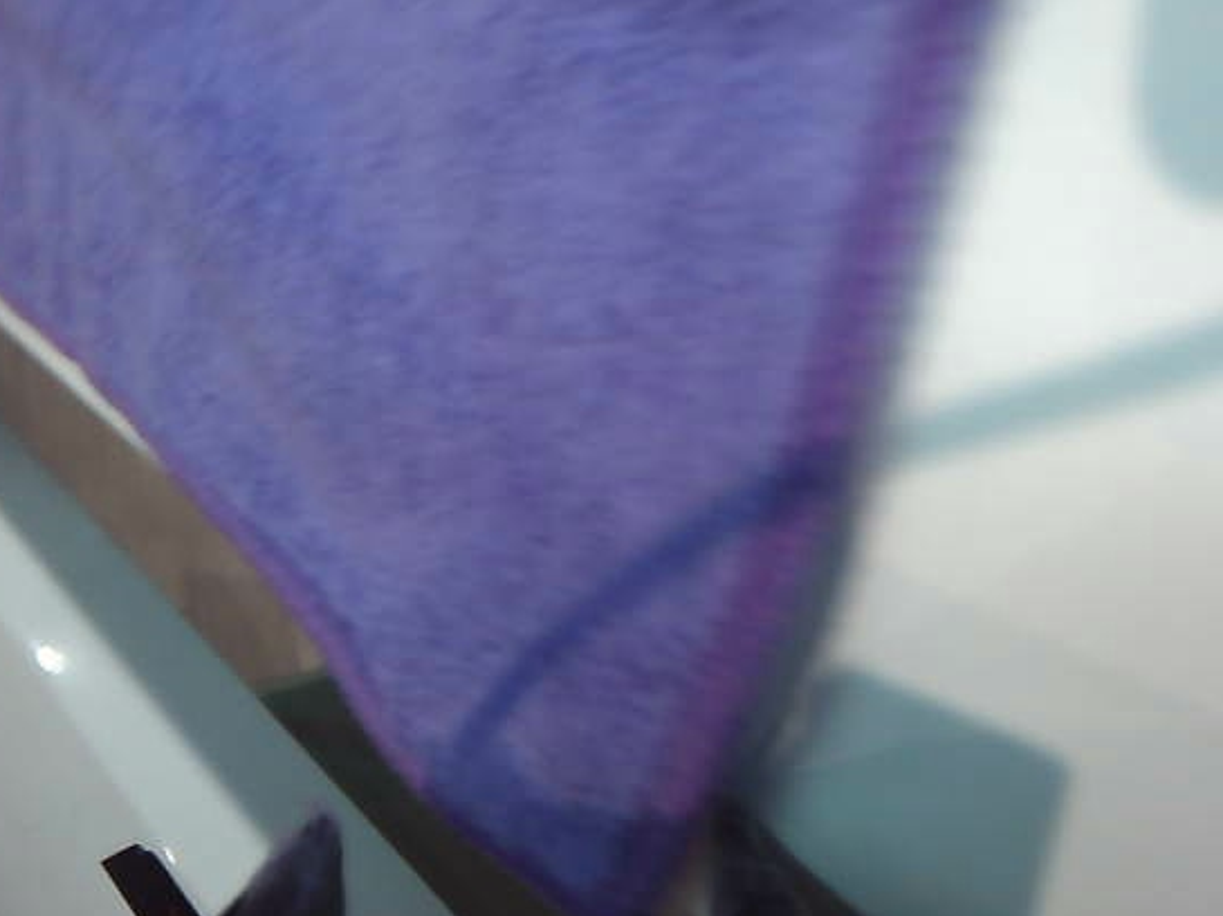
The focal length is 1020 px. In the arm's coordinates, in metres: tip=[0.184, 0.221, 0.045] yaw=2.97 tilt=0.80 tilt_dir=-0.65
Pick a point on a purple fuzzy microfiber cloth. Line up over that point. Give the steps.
Purple fuzzy microfiber cloth: pixel (472, 223)
Where the gripper would land: (633, 761)
Offset right in the image ≈ -0.023 m
Offset up in the image ≈ 0.054 m
Image right, in the arm's axes = (cos(yaw), sin(yaw)) = (cos(2.97), sin(2.97)) = (-0.985, 0.171)
Image up, in the arm's axes = (-sin(yaw), cos(yaw)) = (-0.171, -0.985)
Move = offset right · image right + offset up · image up = -0.023 · (-0.985, 0.171) + 0.054 · (-0.171, -0.985) = (0.013, -0.057) m
Target = tip + move = (0.184, 0.221) + (0.013, -0.057) = (0.197, 0.164) m
Distance to move = √(0.013² + (-0.057)²) = 0.058 m
Already lined up (within 0.02 m)? 0.058 ≥ 0.02, so no
